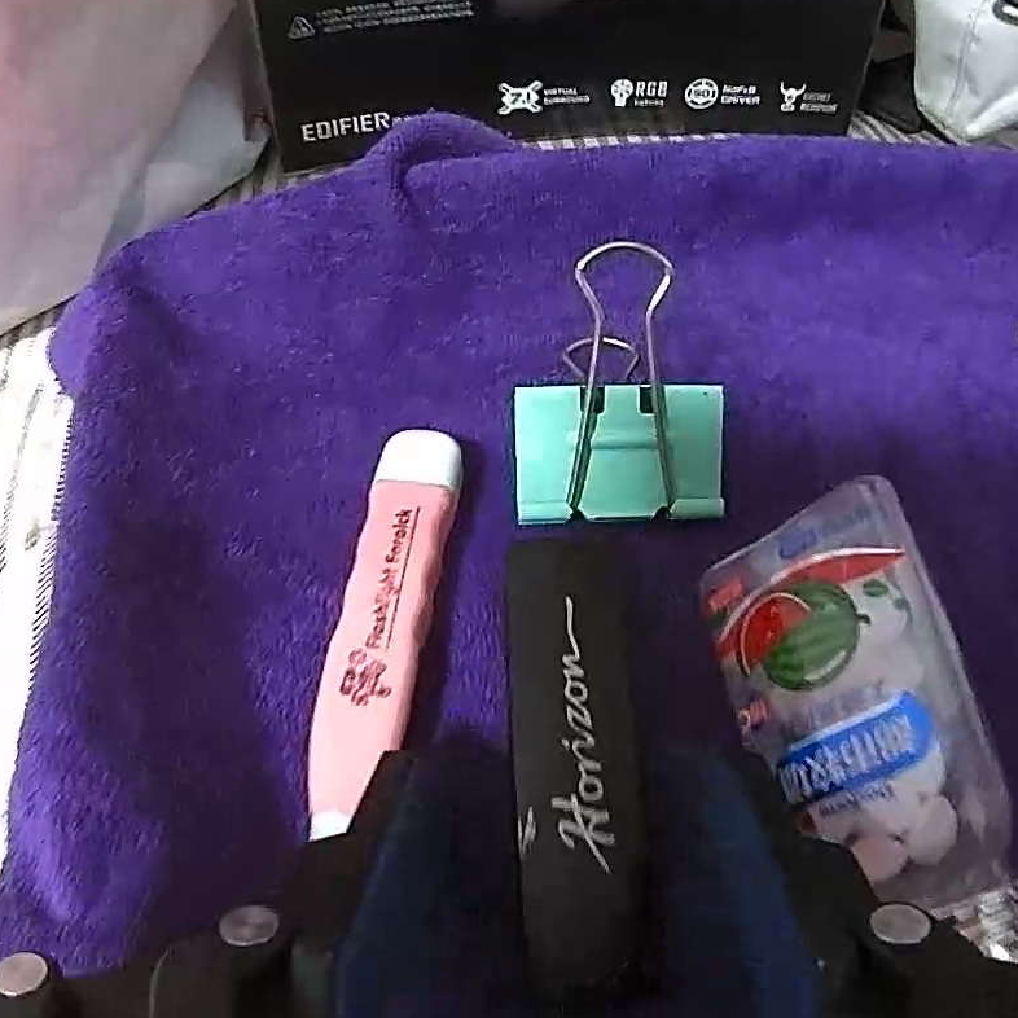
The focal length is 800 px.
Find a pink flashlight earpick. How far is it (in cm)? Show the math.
Location: (385, 637)
Endpoints: (337, 626), (423, 646)
Apparent size = sqrt((423 - 337)^2 + (646 - 626)^2) = 88 px
Actual size: about 1.6 cm
Depth = focal length * actual size / apparent size = 800 * 1.6 / 88 = 14.5 cm
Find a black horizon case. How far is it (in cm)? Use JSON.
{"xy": [579, 754], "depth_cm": 12.5}
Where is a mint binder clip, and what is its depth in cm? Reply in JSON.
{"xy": [621, 450], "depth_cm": 15.4}
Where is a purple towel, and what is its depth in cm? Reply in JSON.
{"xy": [845, 281], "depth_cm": 20.3}
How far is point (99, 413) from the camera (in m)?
0.134
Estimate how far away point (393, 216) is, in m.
0.167
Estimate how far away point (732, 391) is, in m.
0.180
